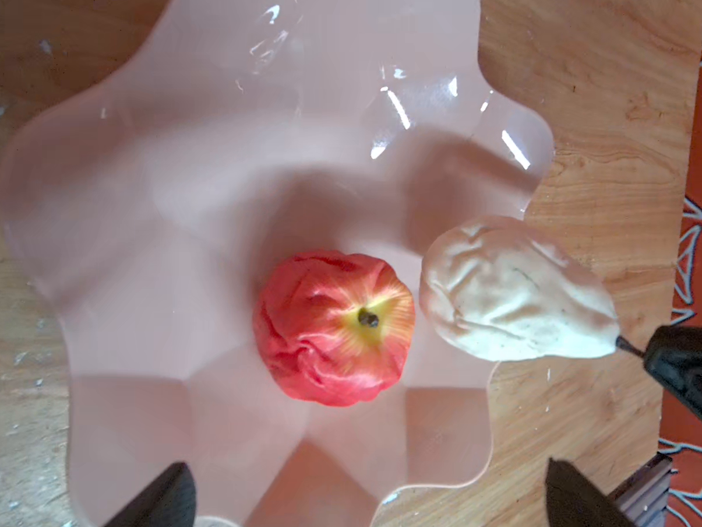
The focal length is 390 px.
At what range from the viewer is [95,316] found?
135 millimetres

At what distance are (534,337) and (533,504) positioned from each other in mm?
313

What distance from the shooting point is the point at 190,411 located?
16.9cm

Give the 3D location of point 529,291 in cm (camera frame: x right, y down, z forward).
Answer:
(7.6, 1.1, 16.2)

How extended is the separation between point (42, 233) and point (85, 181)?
19 mm

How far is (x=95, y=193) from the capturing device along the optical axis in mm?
127

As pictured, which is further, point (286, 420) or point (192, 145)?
point (286, 420)

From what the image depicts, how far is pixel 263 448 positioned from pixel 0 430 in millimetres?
103

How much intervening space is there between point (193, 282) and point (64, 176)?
6.9 centimetres

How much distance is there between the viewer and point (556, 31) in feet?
1.035

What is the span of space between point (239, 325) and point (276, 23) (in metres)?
0.127

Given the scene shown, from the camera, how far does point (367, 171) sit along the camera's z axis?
0.744ft

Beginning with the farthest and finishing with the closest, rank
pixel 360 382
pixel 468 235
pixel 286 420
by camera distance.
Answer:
pixel 286 420
pixel 468 235
pixel 360 382

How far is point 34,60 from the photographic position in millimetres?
153

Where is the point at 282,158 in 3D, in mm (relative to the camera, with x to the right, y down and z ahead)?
(-33, -49, 196)

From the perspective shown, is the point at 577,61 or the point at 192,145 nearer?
the point at 192,145

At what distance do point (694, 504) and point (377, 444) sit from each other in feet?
2.198

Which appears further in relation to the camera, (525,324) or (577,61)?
(577,61)

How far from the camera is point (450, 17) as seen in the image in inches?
7.03

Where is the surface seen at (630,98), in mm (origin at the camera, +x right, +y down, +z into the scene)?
(290, -160, 392)

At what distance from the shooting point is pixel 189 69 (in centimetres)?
14.1

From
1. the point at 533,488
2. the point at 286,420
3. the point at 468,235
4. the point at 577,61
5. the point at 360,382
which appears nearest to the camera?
the point at 360,382

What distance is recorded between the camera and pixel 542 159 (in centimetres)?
22.1
